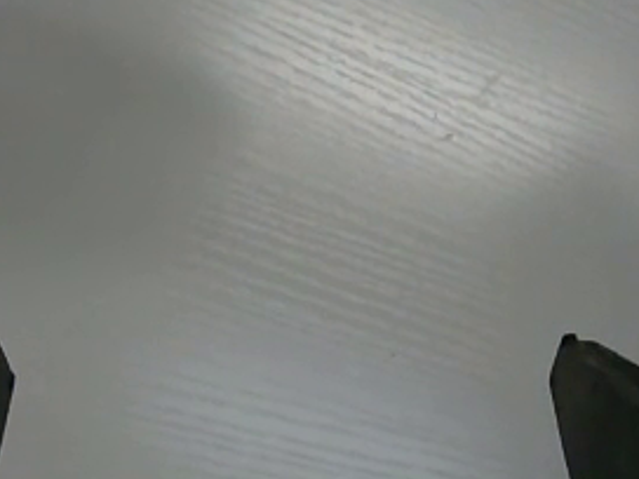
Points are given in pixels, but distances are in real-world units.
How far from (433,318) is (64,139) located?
12.8 centimetres

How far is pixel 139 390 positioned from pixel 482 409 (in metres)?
0.117

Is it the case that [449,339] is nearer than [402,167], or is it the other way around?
[402,167]

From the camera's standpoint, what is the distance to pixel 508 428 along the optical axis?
1.051ft

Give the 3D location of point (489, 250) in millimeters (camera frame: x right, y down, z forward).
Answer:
(55, 3, 296)

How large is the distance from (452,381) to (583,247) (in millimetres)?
62

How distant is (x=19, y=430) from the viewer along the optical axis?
273 mm

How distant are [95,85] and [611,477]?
0.583 feet

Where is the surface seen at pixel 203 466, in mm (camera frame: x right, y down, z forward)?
(-37, 72, 293)

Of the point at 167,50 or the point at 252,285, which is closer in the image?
the point at 167,50

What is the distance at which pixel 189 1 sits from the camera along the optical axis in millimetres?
247

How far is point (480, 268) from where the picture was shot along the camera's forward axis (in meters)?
0.297

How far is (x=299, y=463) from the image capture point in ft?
0.992

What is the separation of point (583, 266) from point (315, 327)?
93mm

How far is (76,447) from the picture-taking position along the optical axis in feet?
0.918

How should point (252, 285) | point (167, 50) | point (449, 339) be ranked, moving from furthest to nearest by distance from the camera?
point (449, 339), point (252, 285), point (167, 50)

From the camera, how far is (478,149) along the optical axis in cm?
28.3

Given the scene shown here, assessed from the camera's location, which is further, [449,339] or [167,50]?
[449,339]

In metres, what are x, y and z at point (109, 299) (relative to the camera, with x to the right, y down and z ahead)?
(-0.061, 0.017, 0.268)

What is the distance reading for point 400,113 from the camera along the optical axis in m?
0.273

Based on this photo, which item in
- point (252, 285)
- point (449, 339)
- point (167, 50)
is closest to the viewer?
point (167, 50)

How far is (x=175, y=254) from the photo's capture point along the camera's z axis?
0.269 metres

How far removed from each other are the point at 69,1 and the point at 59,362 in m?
0.104
